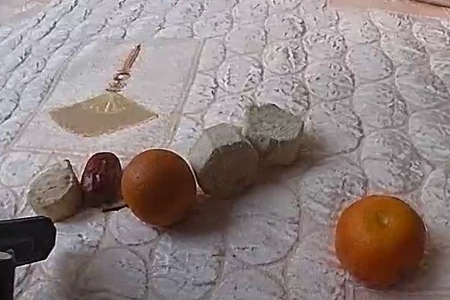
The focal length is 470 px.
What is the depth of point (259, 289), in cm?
17.5
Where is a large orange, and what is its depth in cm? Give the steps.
Pixel: (379, 232)
Edges: (343, 265), (415, 211)
Span in the image = sqrt((415 - 343)**2 + (265 - 211)**2) = 90 px
Actual span ~ 3.3 cm
Depth = focal length * actual span / span in the image = 470 * 3.3 / 90 = 17.2 cm
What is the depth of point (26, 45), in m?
0.35
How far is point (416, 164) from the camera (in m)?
0.21
